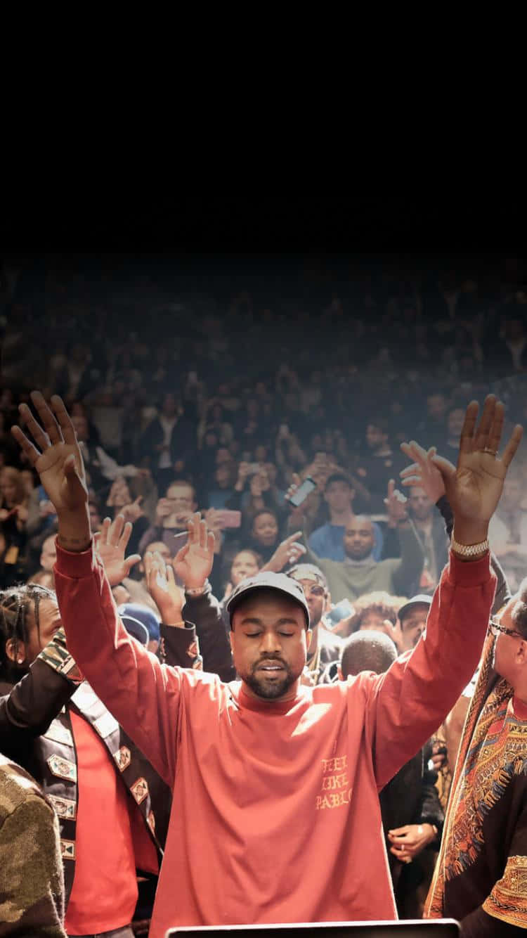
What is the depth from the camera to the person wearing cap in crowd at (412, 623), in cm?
325.0
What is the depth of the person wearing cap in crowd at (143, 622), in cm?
317.2
